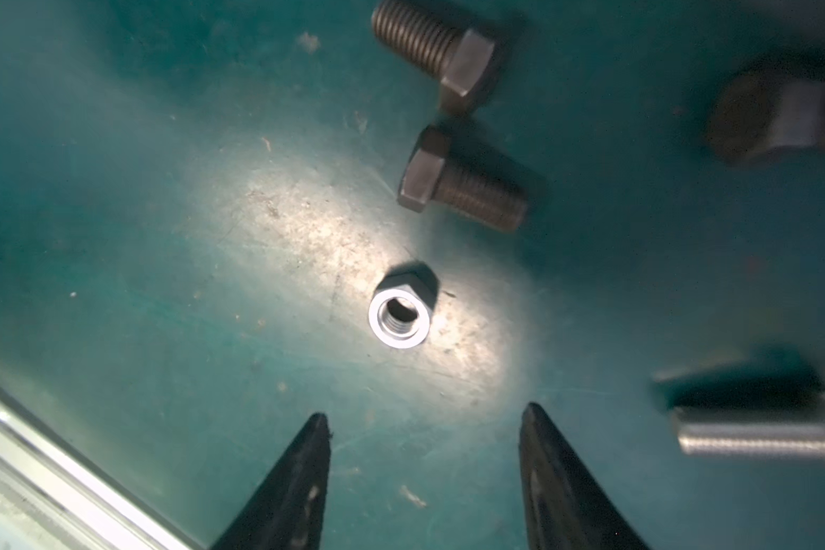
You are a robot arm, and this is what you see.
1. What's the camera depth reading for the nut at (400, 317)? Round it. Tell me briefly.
The camera is 0.14 m from the nut at (400, 317).
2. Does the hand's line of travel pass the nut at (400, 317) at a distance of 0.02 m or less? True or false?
true
